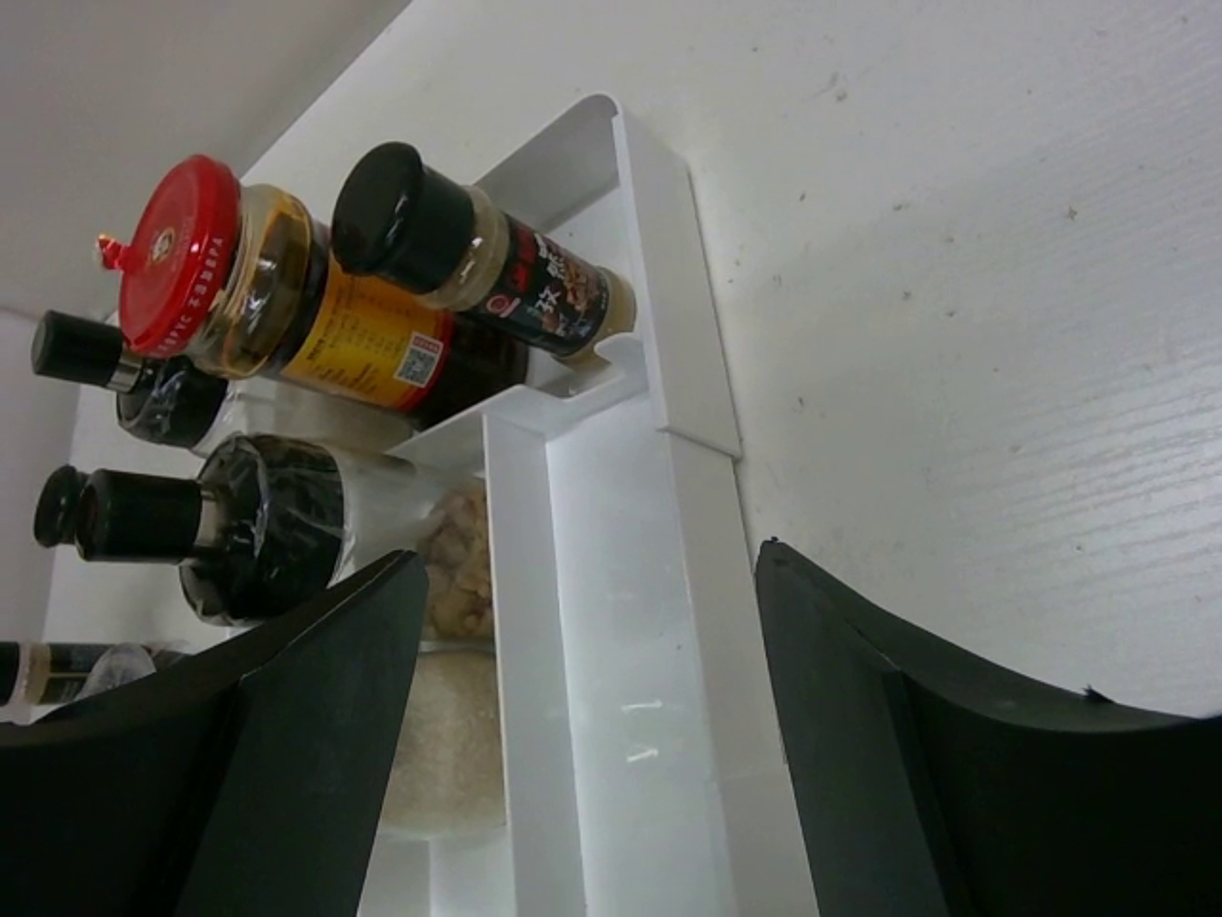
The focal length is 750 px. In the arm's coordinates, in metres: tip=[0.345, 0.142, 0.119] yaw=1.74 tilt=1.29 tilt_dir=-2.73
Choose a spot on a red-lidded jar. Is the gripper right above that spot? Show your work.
Red-lidded jar: at (249, 287)
Going straight down, the gripper lands at: (812, 611)
Gap right in the picture ~ -0.115 m
Gap up in the picture ~ 0.097 m
Picture right, in the arm's axes = (cos(yaw), sin(yaw)) = (cos(1.74), sin(1.74)) = (-0.168, 0.986)
Picture up, in the arm's axes = (-sin(yaw), cos(yaw)) = (-0.986, -0.168)
Move = gap right * picture right + gap up * picture up = -0.115 * (-0.168, 0.986) + 0.097 * (-0.986, -0.168) = (-0.076, -0.130) m
Target = tip + move = (0.345, 0.142) + (-0.076, -0.130) = (0.269, 0.012) m
Distance to move = sqrt((-0.076)**2 + (-0.130)**2) = 0.151 m
Lined up (within 0.02 m)? 0.151 >= 0.02, so no
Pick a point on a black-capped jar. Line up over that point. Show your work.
Black-capped jar: at (478, 258)
Going straight down, the gripper lands at: (812, 611)
Gap right in the picture ~ -0.060 m
Gap up in the picture ~ 0.105 m
Picture right, in the arm's axes = (cos(yaw), sin(yaw)) = (cos(1.74), sin(1.74)) = (-0.168, 0.986)
Picture up, in the arm's axes = (-sin(yaw), cos(yaw)) = (-0.986, -0.168)
Move = gap right * picture right + gap up * picture up = -0.060 * (-0.168, 0.986) + 0.105 * (-0.986, -0.168) = (-0.093, -0.077) m
Target = tip + move = (0.345, 0.142) + (-0.093, -0.077) = (0.252, 0.065) m
Distance to move = sqrt((-0.093)**2 + (-0.077)**2) = 0.121 m
Lined up to begin with (within 0.02 m)? 0.121 >= 0.02, so no
